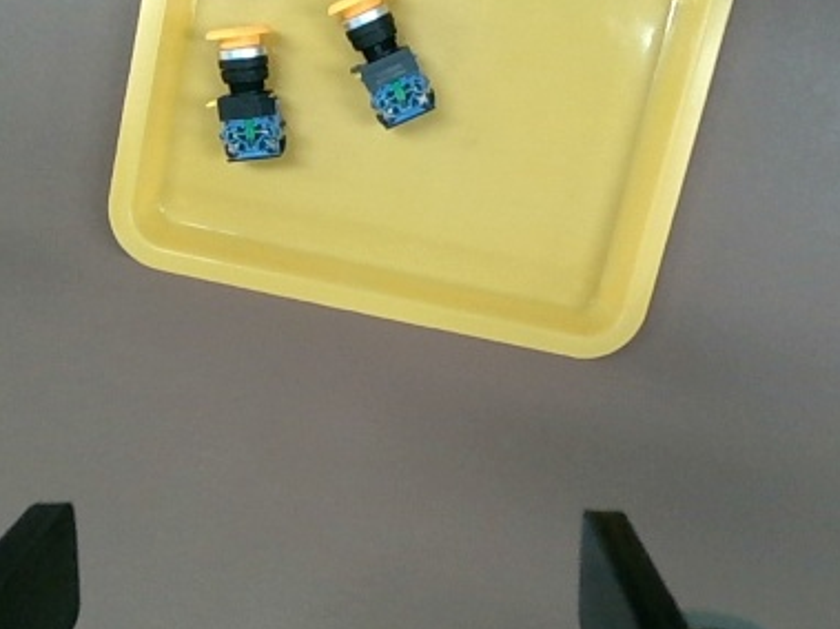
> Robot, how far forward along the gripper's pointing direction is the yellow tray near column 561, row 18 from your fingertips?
The yellow tray near column 561, row 18: 376 mm.
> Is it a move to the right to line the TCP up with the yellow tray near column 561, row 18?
Yes
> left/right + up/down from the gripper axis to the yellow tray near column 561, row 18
Move the gripper 117 mm right and 137 mm up.
